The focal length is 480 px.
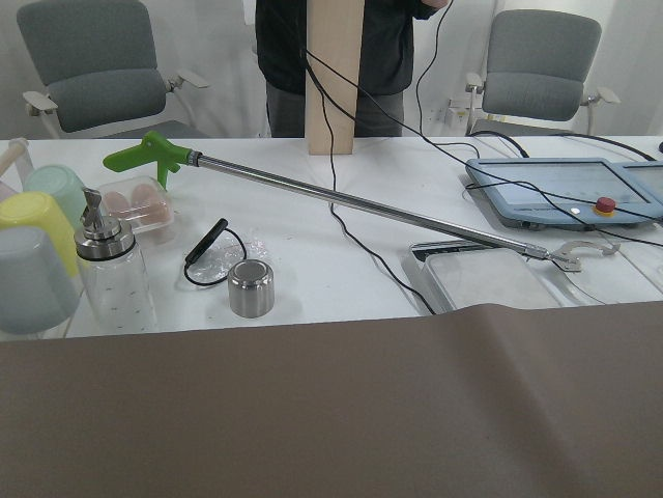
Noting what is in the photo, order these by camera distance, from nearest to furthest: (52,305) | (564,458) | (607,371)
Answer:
(564,458) → (607,371) → (52,305)

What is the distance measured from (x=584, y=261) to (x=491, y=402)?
0.45m

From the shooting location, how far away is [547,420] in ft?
1.25

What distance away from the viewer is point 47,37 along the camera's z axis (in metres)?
1.59

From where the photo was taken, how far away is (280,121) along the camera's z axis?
1345 millimetres

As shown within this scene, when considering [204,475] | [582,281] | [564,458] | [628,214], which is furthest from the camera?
[628,214]

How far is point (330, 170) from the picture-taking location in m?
0.96

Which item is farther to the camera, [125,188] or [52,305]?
[125,188]

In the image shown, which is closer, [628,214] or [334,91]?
[628,214]

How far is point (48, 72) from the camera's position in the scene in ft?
5.36

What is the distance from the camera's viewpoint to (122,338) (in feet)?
1.40

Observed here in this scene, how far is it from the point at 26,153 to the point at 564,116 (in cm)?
211.8

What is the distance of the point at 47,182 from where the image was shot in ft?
1.75

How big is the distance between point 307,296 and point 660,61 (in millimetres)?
2473

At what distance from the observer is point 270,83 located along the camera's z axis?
1.29 meters

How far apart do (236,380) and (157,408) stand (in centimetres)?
6.3

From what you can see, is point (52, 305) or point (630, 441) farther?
point (52, 305)

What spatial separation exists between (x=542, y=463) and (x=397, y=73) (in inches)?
41.39

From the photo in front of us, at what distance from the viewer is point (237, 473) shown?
13.11 inches

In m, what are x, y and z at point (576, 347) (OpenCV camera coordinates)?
(0.228, 0.089, 0.449)

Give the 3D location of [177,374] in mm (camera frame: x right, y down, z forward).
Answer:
(-128, 101, 398)

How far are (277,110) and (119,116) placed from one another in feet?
2.73

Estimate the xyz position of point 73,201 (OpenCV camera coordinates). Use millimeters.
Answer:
(-291, -56, 542)
